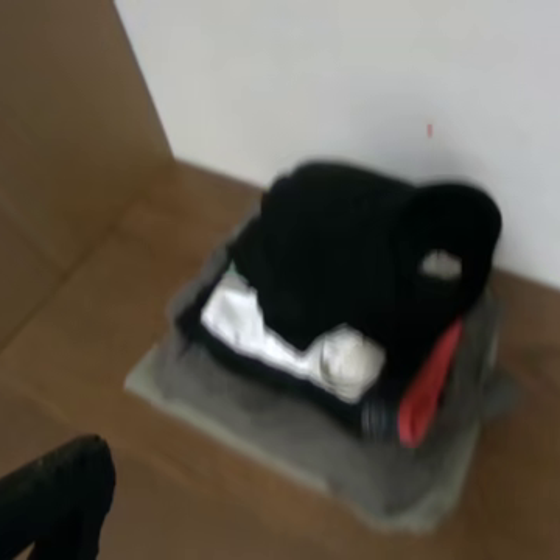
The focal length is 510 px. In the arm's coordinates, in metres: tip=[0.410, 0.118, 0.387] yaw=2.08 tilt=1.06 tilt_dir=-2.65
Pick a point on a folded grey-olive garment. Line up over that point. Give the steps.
Folded grey-olive garment: at (318, 451)
Spot straight below the gripper: below the picture
Gap right in the picture ≈ -0.019 m
Gap up in the picture ≈ 0.099 m
Picture right, in the arm's axes = (cos(yaw), sin(yaw)) = (cos(2.08), sin(2.08)) = (-0.487, 0.873)
Picture up, in the arm's axes = (-sin(yaw), cos(yaw)) = (-0.873, -0.487)
Move = gap right × picture right + gap up × picture up = -0.019 × (-0.487, 0.873) + 0.099 × (-0.873, -0.487) = (-0.077, -0.065) m
Goal = tip + move = (0.410, 0.118) + (-0.077, -0.065) = (0.333, 0.053) m
Distance to move = √((-0.077)² + (-0.065)²) = 0.101 m
Already lined up (within 0.02 m)? 0.101 ≥ 0.02, so no
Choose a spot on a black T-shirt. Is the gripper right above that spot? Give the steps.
Black T-shirt: at (366, 255)
Spot straight below the gripper: below the picture
Gap right in the picture ≈ 0.018 m
Gap up in the picture ≈ 0.244 m
Picture right, in the arm's axes = (cos(yaw), sin(yaw)) = (cos(2.08), sin(2.08)) = (-0.487, 0.873)
Picture up, in the arm's axes = (-sin(yaw), cos(yaw)) = (-0.873, -0.487)
Move = gap right × picture right + gap up × picture up = 0.018 × (-0.487, 0.873) + 0.244 × (-0.873, -0.487) = (-0.222, -0.103) m
Goal = tip + move = (0.410, 0.118) + (-0.222, -0.103) = (0.188, 0.015) m
Distance to move = √((-0.222)² + (-0.103)²) = 0.245 m
Lined up (within 0.02 m)? 0.245 ≥ 0.02, so no
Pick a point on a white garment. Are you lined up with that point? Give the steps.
White garment: at (235, 315)
Spot straight below the gripper: below the picture
Gap right in the picture ≈ -0.098 m
Gap up in the picture ≈ 0.210 m
Picture right, in the arm's axes = (cos(yaw), sin(yaw)) = (cos(2.08), sin(2.08)) = (-0.487, 0.873)
Picture up, in the arm's axes = (-sin(yaw), cos(yaw)) = (-0.873, -0.487)
Move = gap right × picture right + gap up × picture up = -0.098 × (-0.487, 0.873) + 0.210 × (-0.873, -0.487) = (-0.136, -0.188) m
Goal = tip + move = (0.410, 0.118) + (-0.136, -0.188) = (0.274, -0.070) m
Distance to move = √((-0.136)² + (-0.188)²) = 0.232 m
Lined up (within 0.02 m)? 0.232 ≥ 0.02, so no
